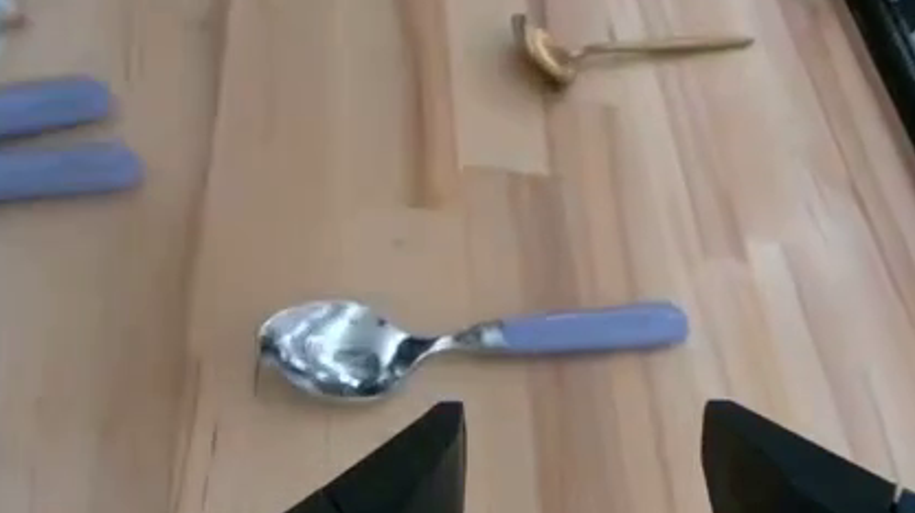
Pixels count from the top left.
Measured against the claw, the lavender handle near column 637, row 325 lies right.
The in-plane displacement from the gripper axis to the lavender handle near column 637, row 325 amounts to 3.1 cm to the right and 4.9 cm down.
